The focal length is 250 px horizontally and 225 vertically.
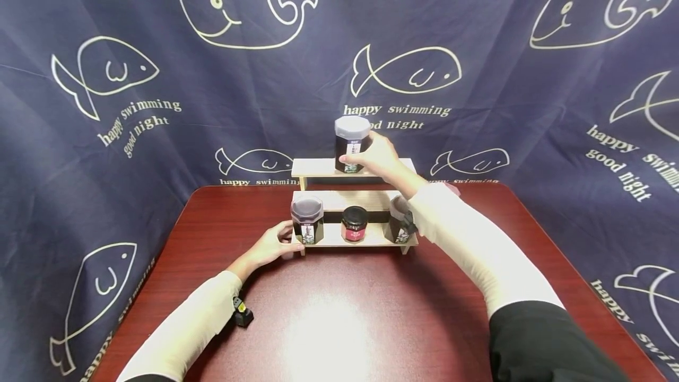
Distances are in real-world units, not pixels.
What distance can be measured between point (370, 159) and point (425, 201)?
0.133m

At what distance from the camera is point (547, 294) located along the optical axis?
29.4cm

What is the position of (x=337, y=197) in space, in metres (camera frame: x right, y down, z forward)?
(0.010, 0.019, 0.606)

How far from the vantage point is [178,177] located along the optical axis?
0.703 meters

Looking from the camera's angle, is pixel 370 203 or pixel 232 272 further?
pixel 370 203

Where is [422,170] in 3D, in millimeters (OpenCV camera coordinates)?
(273, -68, 767)

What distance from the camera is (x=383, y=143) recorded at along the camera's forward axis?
47.8cm

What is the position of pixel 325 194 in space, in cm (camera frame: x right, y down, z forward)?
(-2.1, 1.2, 61.4)

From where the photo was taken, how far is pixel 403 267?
0.596 metres

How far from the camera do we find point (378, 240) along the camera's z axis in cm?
58.4

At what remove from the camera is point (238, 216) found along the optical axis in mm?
723

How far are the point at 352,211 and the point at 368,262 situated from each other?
165 millimetres

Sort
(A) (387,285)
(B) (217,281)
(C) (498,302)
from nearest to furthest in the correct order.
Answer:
(C) (498,302)
(B) (217,281)
(A) (387,285)

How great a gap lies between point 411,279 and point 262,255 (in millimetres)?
340

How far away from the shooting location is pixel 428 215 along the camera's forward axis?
38.8 cm

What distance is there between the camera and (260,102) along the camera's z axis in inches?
22.00

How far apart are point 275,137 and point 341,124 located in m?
0.228

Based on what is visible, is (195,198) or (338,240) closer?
(338,240)

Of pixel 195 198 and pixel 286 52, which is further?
pixel 195 198

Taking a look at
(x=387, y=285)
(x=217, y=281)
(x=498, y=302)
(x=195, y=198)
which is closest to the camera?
(x=498, y=302)

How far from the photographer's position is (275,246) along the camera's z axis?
54.2 cm

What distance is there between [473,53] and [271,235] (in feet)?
1.943

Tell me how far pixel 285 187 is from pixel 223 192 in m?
0.191
